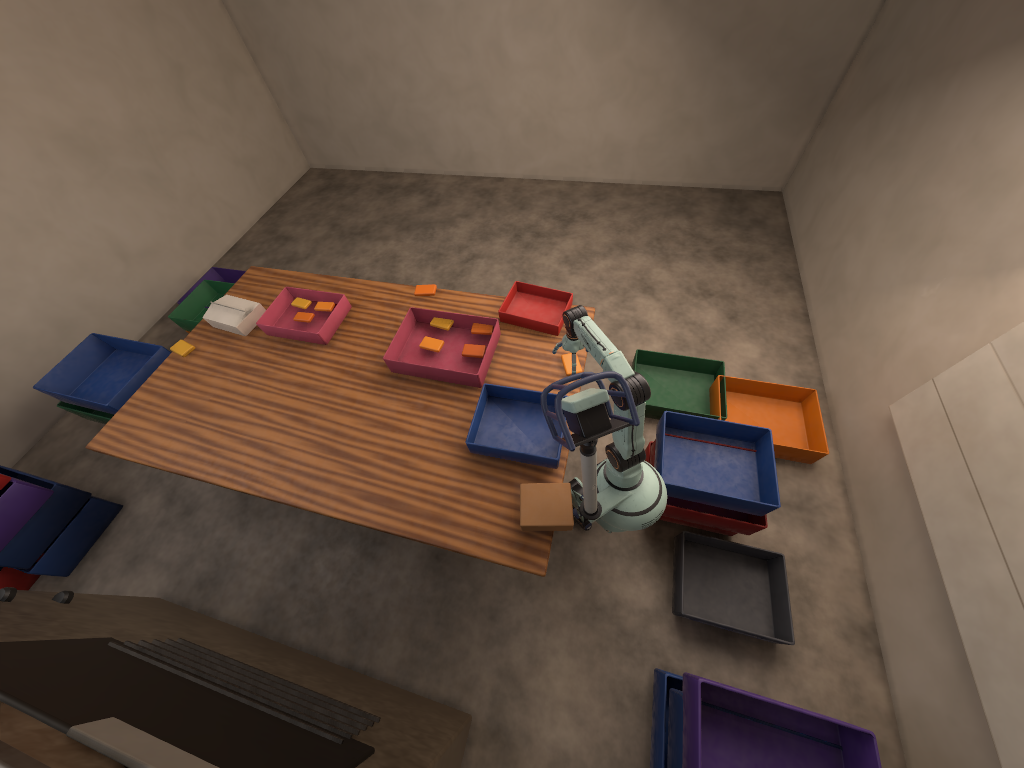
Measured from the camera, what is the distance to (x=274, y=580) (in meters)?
2.299

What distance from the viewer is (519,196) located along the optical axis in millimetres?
4352

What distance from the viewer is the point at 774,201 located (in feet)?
12.728

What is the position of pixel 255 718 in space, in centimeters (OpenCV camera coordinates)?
(-80.6, 105.2, 115.1)

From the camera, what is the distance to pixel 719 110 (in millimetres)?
3520

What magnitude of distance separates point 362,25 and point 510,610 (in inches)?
210.68

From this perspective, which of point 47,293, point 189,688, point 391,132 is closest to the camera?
point 189,688

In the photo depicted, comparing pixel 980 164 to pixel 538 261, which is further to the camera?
pixel 538 261

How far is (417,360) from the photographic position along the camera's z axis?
2.139m

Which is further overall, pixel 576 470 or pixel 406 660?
pixel 576 470

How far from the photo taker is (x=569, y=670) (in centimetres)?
193.2

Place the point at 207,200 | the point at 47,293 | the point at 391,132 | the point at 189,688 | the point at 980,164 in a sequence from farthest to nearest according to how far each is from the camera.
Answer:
the point at 391,132
the point at 207,200
the point at 47,293
the point at 980,164
the point at 189,688

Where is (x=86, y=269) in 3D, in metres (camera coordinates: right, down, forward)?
(-3.663, -0.986, 3.152)

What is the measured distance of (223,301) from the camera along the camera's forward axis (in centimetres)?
242.7

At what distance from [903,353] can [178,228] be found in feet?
19.808

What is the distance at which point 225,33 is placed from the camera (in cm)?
388.2

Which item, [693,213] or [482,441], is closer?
[482,441]

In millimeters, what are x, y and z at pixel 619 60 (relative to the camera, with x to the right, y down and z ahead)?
(998, -3004, 3400)

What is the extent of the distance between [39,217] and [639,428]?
4642mm

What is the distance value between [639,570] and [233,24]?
647.4 centimetres

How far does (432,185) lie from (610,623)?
4917 millimetres

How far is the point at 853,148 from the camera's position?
2.821m

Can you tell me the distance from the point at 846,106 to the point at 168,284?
644.8cm
